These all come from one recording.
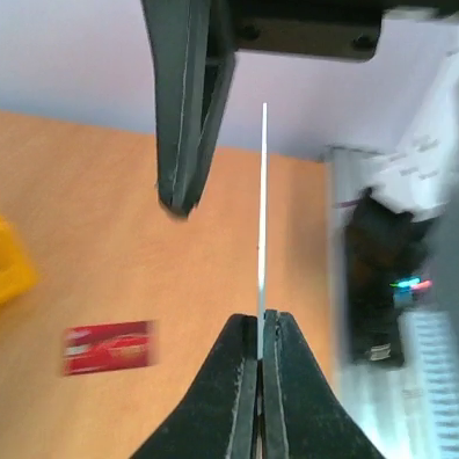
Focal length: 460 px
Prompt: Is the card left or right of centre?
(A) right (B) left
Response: (B) left

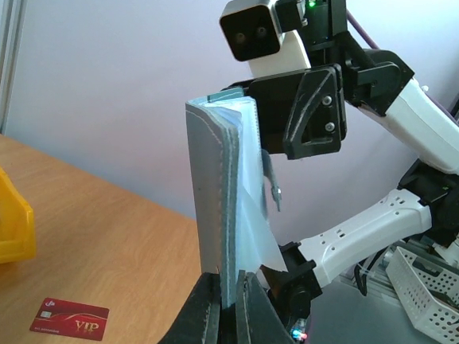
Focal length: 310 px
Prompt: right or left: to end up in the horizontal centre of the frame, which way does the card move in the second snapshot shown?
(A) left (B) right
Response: (B) right

